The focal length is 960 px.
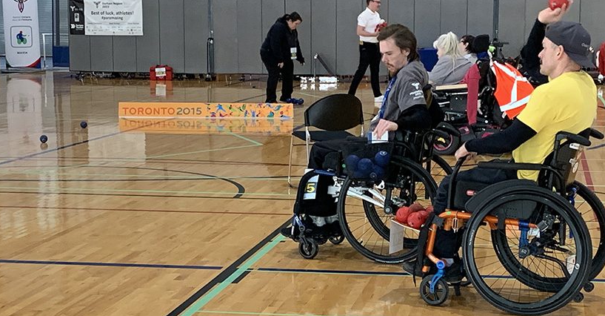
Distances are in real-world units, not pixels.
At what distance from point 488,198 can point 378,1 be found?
386 inches

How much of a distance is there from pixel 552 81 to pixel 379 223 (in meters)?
1.59

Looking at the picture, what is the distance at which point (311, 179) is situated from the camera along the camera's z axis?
16.9ft

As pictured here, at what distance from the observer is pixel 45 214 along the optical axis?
6333 millimetres

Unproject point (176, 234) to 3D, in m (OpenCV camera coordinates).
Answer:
(-0.75, 0.45, 5.74)

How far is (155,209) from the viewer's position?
6497 millimetres

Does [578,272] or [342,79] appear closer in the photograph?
[578,272]

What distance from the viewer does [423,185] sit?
16.3 feet

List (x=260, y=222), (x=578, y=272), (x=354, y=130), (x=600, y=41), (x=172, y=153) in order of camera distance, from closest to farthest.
(x=578, y=272) → (x=260, y=222) → (x=172, y=153) → (x=354, y=130) → (x=600, y=41)

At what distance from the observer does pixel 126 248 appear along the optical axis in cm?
537

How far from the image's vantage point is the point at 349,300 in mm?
4347

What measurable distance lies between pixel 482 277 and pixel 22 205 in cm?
347

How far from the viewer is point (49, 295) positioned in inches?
175

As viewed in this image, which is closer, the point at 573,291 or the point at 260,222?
the point at 573,291

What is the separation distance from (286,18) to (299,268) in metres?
9.25

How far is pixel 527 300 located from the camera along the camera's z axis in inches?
168

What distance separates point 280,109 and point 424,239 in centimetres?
806

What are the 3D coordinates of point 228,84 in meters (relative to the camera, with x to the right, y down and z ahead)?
(-1.53, -1.51, 19.84)

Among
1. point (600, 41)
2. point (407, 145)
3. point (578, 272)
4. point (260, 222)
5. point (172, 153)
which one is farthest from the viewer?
point (600, 41)

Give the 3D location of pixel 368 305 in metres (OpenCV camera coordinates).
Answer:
(0.29, 0.66, 4.26)

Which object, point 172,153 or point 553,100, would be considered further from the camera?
point 172,153

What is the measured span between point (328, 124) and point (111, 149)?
452cm

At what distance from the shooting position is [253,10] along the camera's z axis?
21489 mm
